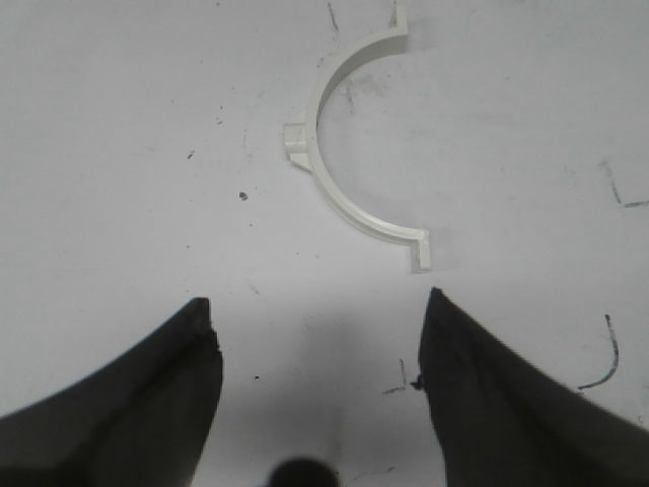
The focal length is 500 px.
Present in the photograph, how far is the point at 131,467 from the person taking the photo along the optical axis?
0.248 ft

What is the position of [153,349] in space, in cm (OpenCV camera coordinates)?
(-3.2, 2.4, 9.2)

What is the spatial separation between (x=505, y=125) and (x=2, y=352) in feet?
0.963

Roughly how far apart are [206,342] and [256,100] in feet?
0.657

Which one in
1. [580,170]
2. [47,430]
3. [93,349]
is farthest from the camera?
[580,170]

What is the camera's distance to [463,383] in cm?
9.7

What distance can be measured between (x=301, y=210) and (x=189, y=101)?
0.295 ft

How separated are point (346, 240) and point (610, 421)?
0.202m

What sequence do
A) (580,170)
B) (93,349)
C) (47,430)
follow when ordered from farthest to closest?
(580,170) → (93,349) → (47,430)

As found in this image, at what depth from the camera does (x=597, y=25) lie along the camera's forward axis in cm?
30.2

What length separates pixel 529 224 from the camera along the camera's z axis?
274 millimetres

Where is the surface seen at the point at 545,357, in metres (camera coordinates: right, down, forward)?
(0.114, 0.071, 0.260)

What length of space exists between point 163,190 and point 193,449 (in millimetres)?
192

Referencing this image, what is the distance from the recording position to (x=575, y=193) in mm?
279

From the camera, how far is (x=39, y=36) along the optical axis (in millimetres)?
290

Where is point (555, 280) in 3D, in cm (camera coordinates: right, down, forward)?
(12.3, 3.2, 26.8)

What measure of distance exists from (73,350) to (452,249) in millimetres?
203

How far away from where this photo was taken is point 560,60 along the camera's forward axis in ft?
0.972

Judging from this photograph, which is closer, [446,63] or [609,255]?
[609,255]

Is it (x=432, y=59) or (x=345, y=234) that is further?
(x=432, y=59)

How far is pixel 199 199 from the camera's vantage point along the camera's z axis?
27.2 centimetres

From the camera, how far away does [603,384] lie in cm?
25.8

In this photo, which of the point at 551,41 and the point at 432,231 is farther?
the point at 551,41
